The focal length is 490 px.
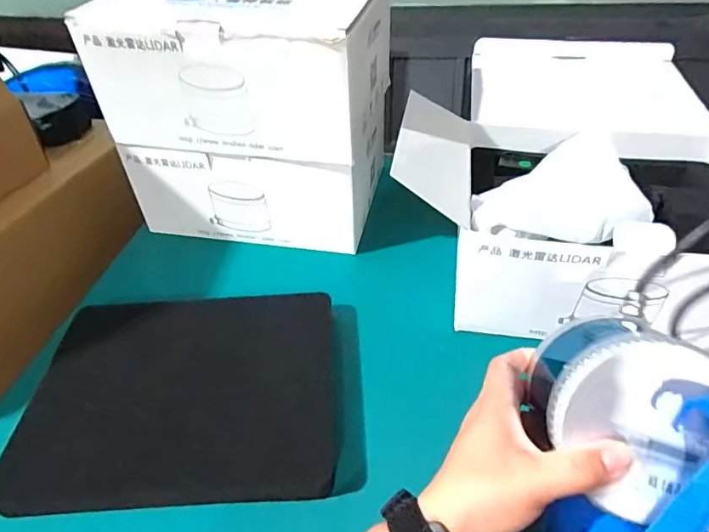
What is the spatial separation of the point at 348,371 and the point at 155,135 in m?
0.316

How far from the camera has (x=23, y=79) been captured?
1043 mm

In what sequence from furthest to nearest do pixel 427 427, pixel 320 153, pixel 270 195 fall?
pixel 270 195
pixel 320 153
pixel 427 427

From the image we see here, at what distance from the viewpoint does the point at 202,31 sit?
42.5 centimetres

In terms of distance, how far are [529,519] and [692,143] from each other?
0.462 m

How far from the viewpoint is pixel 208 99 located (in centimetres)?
46.9

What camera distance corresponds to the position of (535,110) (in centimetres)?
58.0

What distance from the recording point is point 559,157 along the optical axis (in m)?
0.441

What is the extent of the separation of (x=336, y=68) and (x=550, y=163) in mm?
211

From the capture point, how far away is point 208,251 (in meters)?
0.620

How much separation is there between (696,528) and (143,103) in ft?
1.763

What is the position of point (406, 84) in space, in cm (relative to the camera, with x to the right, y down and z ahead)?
(10.1, -34.9, 93.3)

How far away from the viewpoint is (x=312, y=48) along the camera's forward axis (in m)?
0.411

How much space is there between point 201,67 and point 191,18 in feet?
0.132

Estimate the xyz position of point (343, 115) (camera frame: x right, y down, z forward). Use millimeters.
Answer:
(-10, -139, 447)

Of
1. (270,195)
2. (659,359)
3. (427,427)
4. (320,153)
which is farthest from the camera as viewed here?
(270,195)

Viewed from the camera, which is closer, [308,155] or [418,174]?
[418,174]

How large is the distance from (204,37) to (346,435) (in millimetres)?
364

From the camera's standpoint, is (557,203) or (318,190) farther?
(318,190)

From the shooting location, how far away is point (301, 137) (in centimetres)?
47.5

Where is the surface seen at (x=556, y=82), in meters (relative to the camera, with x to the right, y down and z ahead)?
(0.266, -0.241, 0.636)

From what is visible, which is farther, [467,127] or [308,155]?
[467,127]

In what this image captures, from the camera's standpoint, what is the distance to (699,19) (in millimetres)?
850
